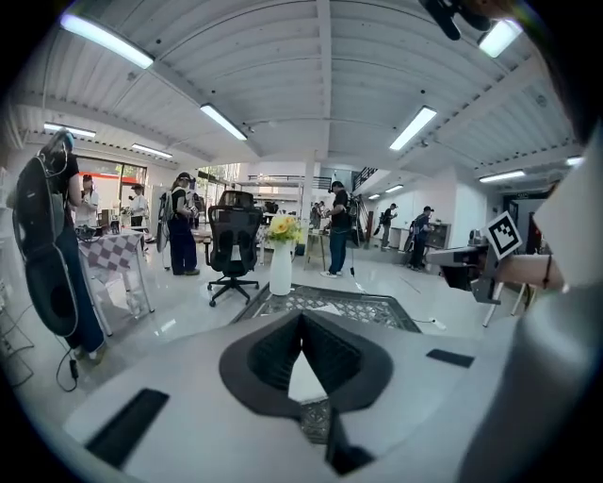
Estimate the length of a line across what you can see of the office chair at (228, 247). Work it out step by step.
Real size ~ 44.6 cm
Edge pixels: (212, 248), (256, 247)
Apparent size = sqrt((256 - 212)**2 + (248 - 247)**2) = 44 px
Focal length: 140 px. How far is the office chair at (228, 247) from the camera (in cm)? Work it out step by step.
Depth = focal length * real size / apparent size = 140 * 44.6 / 44 = 141.9 cm
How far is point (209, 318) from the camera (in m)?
1.145
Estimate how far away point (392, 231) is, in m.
4.780
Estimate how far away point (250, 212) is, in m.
1.316
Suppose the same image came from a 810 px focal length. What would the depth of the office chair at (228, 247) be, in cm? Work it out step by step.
Depth = focal length * real size / apparent size = 810 * 44.6 / 44 = 821.0 cm
